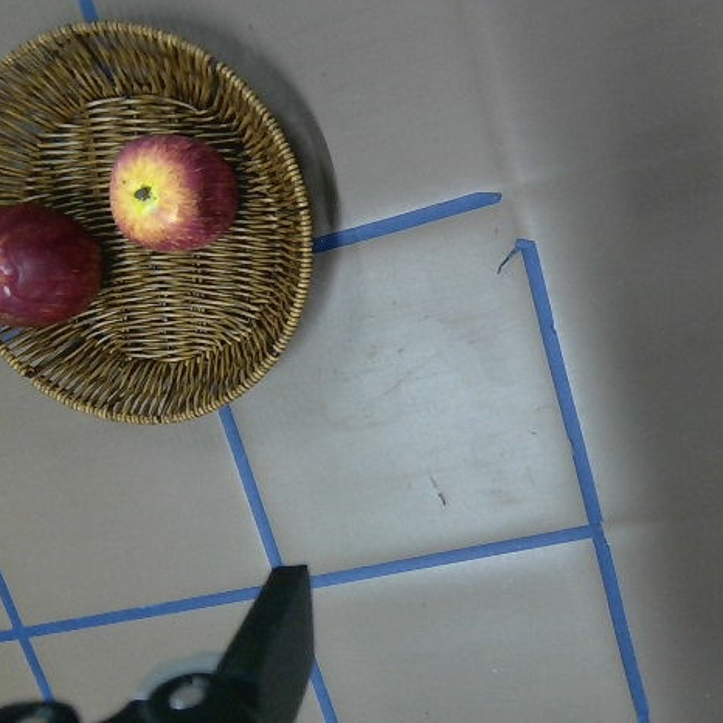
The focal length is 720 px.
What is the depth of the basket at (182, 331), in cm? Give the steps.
Real size ≈ 24.6 cm
Opposite edges: (134, 25), (134, 422)
Size in pixels = 422 - 25 = 397 px
Depth = focal length × real size / size in pixels = 720 × 24.6 / 397 = 44.6 cm
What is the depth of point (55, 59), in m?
0.444
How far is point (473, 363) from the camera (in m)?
0.481
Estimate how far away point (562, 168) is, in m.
0.443
